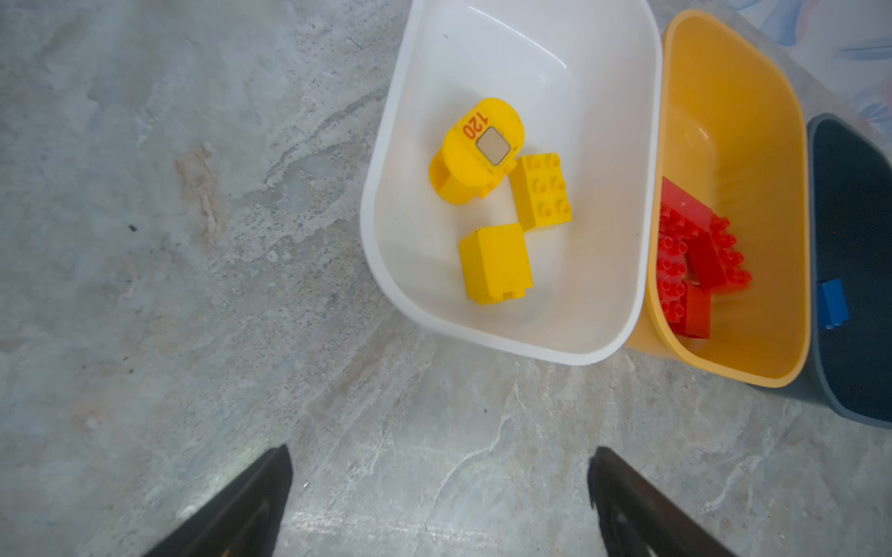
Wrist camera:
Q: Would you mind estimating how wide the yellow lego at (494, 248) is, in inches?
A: 1.7 inches
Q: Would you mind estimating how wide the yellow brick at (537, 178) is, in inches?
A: 1.5 inches
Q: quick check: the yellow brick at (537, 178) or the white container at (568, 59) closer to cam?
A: the yellow brick
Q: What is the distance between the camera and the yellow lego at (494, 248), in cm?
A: 18.8 centimeters
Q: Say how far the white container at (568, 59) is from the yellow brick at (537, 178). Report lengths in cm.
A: 11.3 centimeters
